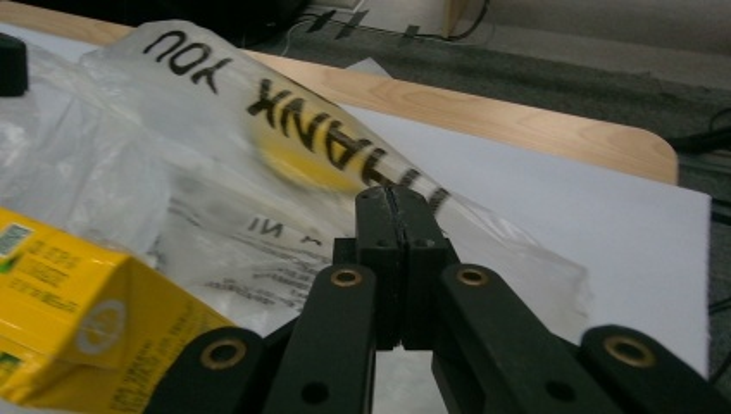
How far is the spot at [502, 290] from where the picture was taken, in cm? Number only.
6.9

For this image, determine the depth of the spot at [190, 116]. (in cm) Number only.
23.3

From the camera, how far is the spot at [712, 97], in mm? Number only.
1143

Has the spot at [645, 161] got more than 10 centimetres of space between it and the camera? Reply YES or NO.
YES

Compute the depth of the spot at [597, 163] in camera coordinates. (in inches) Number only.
10.0

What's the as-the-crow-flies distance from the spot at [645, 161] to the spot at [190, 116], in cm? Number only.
30.0

